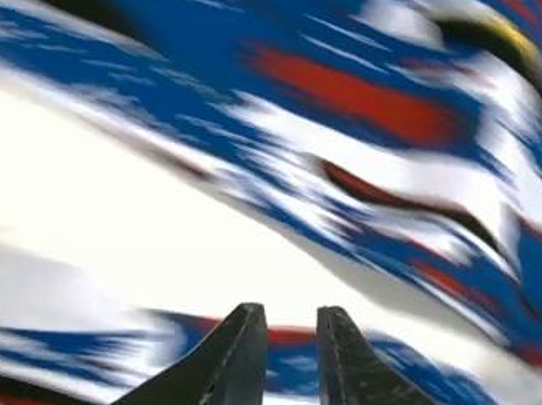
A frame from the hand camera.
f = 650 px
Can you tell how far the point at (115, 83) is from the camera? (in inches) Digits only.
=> 11.1
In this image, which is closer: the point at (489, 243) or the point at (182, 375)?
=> point at (182, 375)
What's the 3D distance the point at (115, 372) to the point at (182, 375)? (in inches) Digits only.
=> 6.3
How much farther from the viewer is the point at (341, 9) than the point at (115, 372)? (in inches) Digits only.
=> 3.8
